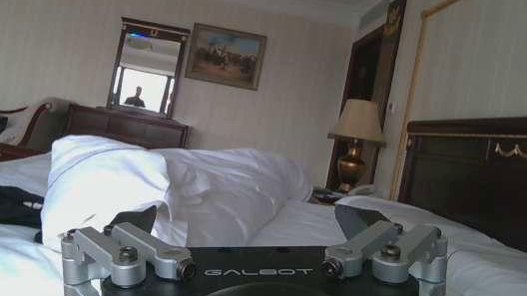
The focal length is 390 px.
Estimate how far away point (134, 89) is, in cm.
421.6
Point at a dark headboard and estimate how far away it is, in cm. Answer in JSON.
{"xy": [468, 174], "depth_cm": 190.2}
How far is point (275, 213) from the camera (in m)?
1.691
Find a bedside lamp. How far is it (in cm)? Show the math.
Location: (357, 125)
Edges: (349, 100), (363, 173)
Apparent size = √((363 - 349)² + (173 - 100)²) = 74 px
Physical size ≈ 56.2 cm
Distance = focal length · physical size / apparent size = 390 · 56.2 / 74 = 296.2 cm
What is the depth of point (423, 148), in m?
2.355
